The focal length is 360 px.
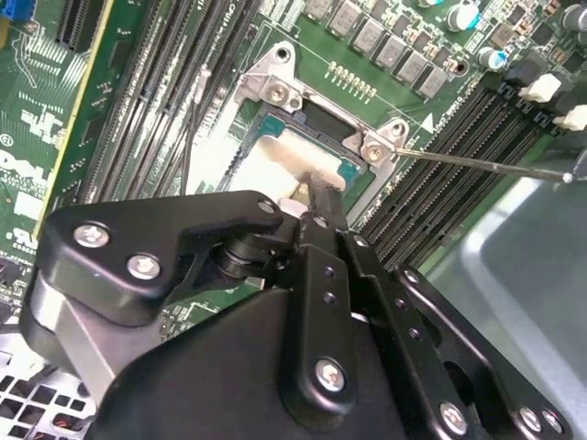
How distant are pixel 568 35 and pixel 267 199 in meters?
0.13

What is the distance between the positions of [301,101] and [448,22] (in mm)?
61

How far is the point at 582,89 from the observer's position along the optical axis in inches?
5.84

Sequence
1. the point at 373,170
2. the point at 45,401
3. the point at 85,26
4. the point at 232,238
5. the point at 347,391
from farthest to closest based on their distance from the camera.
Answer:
the point at 45,401
the point at 373,170
the point at 85,26
the point at 232,238
the point at 347,391

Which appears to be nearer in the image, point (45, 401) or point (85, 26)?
point (85, 26)

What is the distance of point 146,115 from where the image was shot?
0.15 metres

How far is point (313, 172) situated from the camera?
157mm

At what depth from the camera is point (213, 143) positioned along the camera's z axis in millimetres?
154

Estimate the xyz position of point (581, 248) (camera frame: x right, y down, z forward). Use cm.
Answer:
(10.7, 1.1, 13.3)

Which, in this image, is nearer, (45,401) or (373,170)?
(373,170)

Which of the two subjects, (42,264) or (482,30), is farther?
(482,30)

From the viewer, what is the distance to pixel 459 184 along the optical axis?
6.50 inches

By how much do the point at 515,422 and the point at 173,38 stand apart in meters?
0.15

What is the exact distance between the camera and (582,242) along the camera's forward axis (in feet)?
0.44

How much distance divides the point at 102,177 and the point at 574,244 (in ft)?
0.64

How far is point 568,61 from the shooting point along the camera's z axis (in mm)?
143

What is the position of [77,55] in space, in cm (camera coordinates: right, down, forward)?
(-8.2, -6.2, 13.7)

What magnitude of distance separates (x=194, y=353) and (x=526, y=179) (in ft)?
0.56

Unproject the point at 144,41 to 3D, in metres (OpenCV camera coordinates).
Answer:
(-0.055, -0.065, 0.133)

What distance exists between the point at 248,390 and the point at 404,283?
6.9 centimetres

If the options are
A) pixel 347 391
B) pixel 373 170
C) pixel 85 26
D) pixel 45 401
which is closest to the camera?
pixel 347 391

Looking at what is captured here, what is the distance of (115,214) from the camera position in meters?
0.08

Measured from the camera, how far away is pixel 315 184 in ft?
0.50
